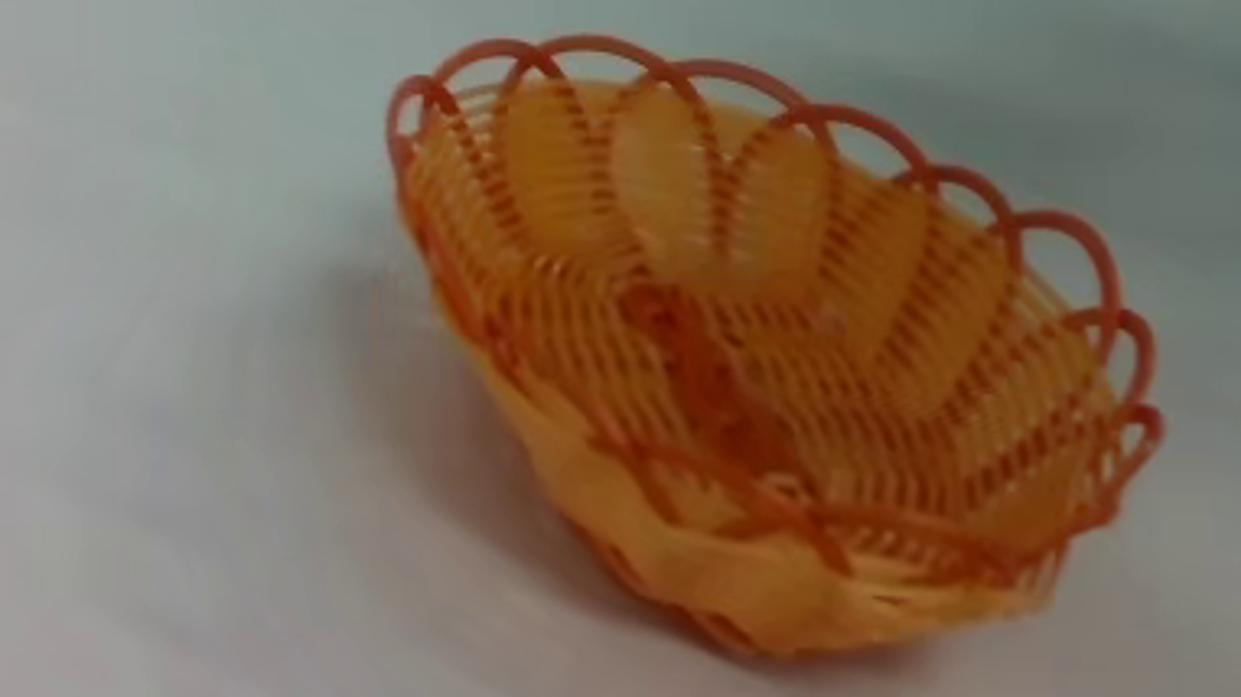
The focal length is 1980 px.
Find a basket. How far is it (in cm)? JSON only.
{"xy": [793, 379], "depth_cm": 39.3}
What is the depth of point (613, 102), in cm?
40.9
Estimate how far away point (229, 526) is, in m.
0.336
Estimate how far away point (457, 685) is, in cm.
31.1
